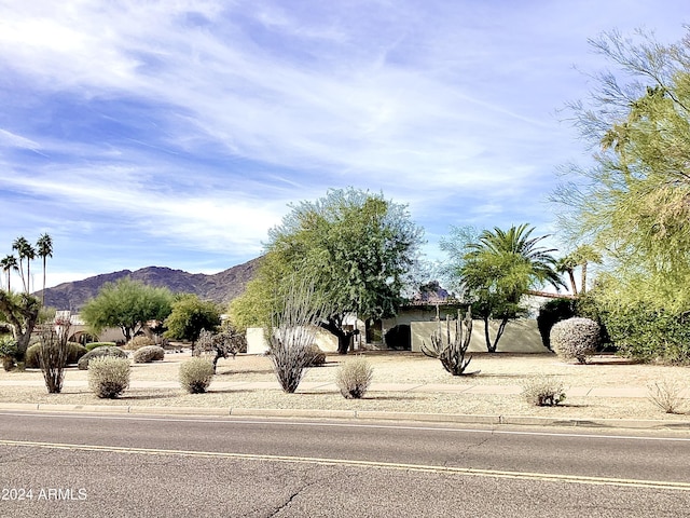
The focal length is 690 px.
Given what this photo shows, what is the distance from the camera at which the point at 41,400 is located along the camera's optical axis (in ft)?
59.5

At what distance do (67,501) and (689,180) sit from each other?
11.2m

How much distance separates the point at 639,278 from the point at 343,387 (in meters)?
7.00

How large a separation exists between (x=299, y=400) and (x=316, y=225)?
21.3 metres

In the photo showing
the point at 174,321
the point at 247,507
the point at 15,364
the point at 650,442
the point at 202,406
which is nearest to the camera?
the point at 247,507

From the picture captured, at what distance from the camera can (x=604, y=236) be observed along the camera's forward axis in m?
13.4

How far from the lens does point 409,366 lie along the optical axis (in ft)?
89.7

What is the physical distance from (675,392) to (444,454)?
22.9 feet

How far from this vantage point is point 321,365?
2884 centimetres

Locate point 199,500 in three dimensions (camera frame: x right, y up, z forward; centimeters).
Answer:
(-147, -243, 694)

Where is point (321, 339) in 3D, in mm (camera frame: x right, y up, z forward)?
(-1527, -5291, 45250)

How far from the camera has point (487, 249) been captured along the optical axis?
40.1 metres

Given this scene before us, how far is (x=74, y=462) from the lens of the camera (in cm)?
909

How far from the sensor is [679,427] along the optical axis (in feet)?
37.2

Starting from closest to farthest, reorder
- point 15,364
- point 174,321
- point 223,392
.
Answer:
point 223,392 → point 15,364 → point 174,321

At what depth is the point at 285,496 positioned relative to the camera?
702 centimetres

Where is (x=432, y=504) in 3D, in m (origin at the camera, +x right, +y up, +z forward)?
(0.85, -2.38, 6.66)

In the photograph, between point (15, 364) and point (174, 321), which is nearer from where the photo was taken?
point (15, 364)

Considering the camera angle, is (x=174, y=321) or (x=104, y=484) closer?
(x=104, y=484)

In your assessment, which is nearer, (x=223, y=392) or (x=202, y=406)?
(x=202, y=406)

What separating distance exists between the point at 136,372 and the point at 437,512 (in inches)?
950

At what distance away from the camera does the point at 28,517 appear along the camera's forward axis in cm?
646

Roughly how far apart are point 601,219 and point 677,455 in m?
5.50
